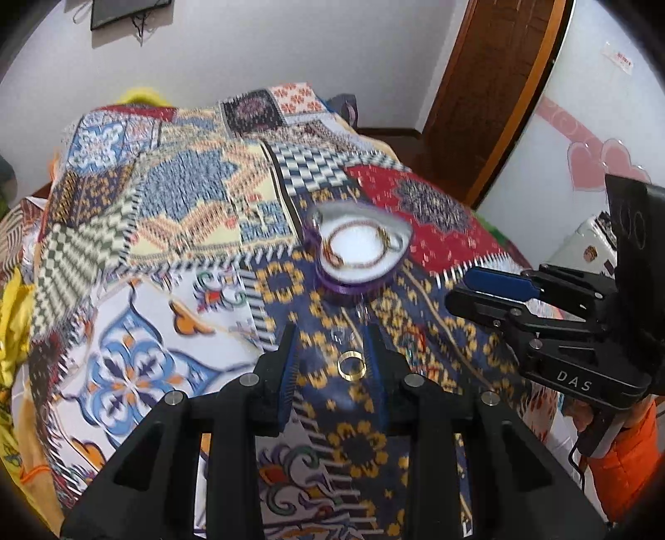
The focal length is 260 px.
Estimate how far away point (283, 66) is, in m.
1.048
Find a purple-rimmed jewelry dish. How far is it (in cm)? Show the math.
Pixel: (333, 216)
Opposite edges: (304, 237), (401, 263)
Size in the image = sqrt((401 - 304)^2 + (263 - 237)^2) = 100 px
True size: about 8.5 cm
Depth = focal length * true size / size in the image = 260 * 8.5 / 100 = 22.1 cm
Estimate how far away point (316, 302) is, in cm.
20.2
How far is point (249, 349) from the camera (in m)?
0.161
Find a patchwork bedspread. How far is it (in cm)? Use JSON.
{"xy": [174, 268], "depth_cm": 18.6}
